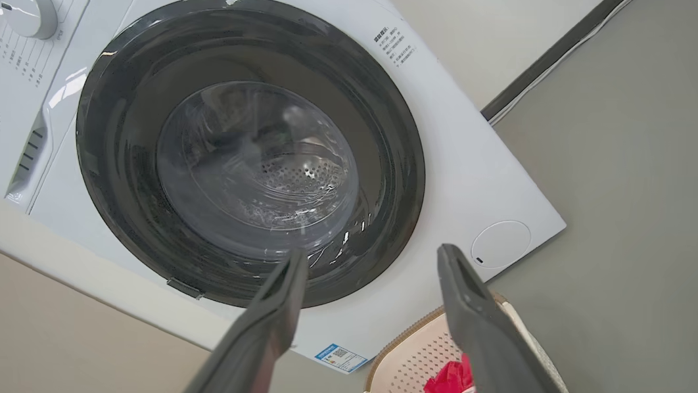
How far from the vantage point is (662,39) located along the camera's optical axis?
0.606 m

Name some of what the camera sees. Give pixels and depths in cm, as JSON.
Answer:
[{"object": "white dial", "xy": [30, 11], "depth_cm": 37.1}]

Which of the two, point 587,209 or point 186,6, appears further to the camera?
point 587,209

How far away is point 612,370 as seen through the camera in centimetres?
39.6

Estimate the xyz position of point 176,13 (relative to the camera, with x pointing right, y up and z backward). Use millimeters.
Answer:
(-187, 199, -358)

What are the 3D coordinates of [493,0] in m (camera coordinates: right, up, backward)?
(0.333, 0.453, -0.725)

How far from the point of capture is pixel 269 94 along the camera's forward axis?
0.446 metres

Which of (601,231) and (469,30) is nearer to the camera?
(601,231)

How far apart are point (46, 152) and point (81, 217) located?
0.112 meters

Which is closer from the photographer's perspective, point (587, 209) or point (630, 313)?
point (630, 313)

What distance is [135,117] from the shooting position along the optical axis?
0.439 metres

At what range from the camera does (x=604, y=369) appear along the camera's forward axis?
1.324 feet

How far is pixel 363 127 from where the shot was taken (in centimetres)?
42.8

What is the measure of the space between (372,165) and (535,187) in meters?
0.262

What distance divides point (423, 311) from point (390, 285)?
0.353 feet

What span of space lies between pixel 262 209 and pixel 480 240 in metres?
0.377

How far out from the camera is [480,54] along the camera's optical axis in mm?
792

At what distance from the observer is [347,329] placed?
0.676m
